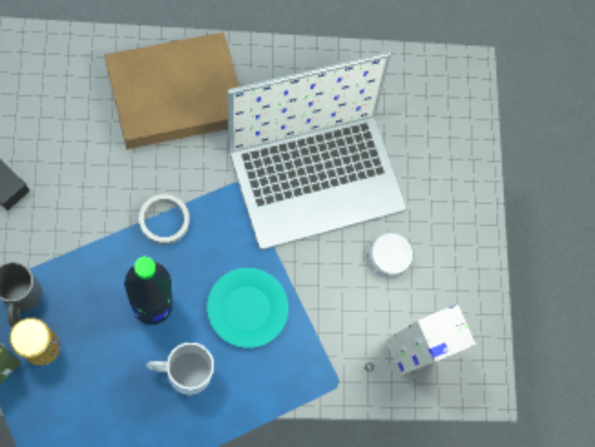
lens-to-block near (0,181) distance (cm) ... 147
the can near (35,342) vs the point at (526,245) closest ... can near (35,342)
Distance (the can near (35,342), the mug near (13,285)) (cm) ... 18
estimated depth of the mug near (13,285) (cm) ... 145
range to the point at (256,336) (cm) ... 148
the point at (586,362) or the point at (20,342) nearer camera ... point at (20,342)
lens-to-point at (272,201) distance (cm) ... 156
